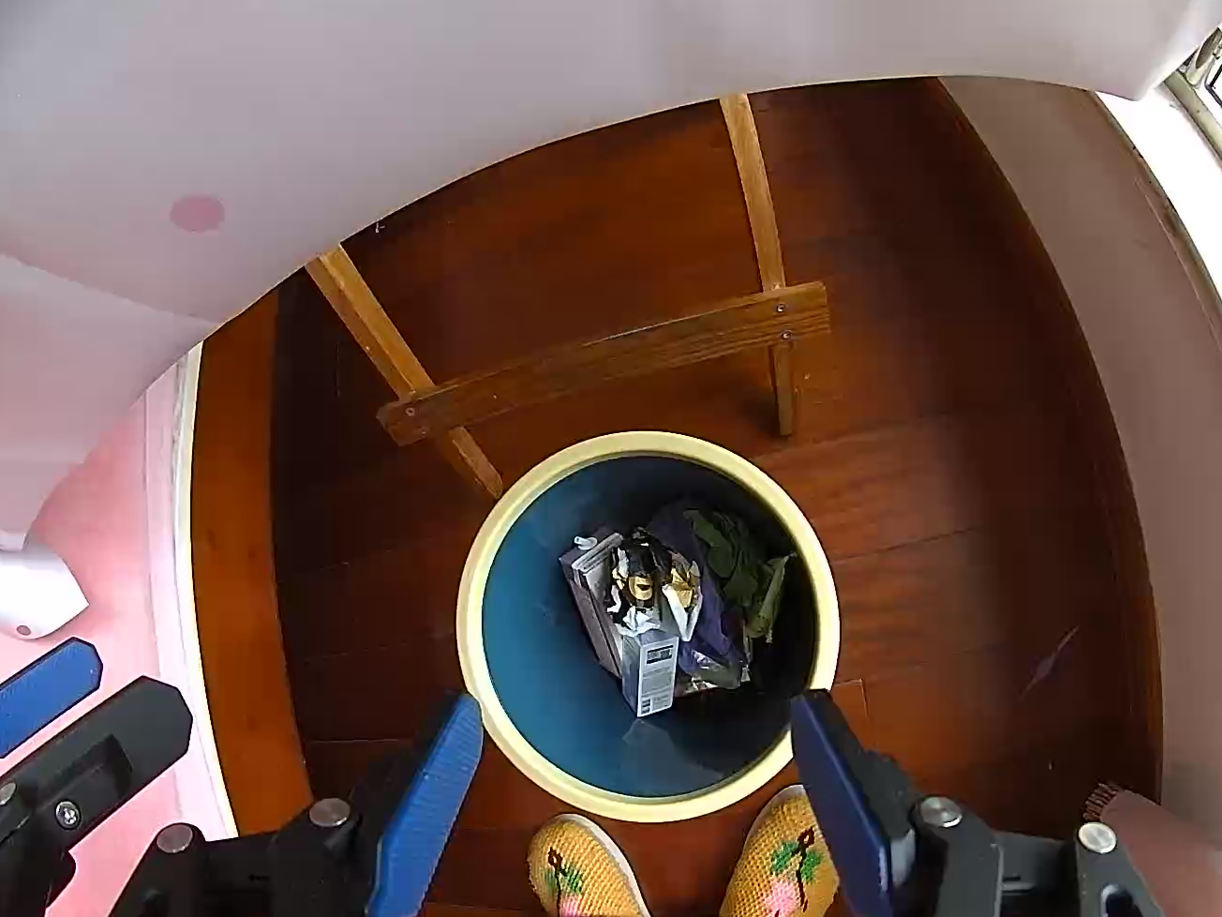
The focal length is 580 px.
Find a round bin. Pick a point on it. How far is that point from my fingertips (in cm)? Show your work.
Where the fingertips would meet: at (639, 703), depth ≈ 12.9 cm
Round bin: at (593, 487), depth ≈ 44.5 cm
Ahead = object depth − fingertip depth = 44.5 − 12.9 = 31.6 cm
Right of the fingertips ≈ -3.3 cm
Down from the fingertips ≈ -8.1 cm
Straight-line distance = √(ahead² + right² + down²) = √(31.6² + (-3.3)² + (-8.1)²) = 32.8 cm
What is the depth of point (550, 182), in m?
0.76
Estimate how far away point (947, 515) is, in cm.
58.6
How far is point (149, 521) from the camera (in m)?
0.41
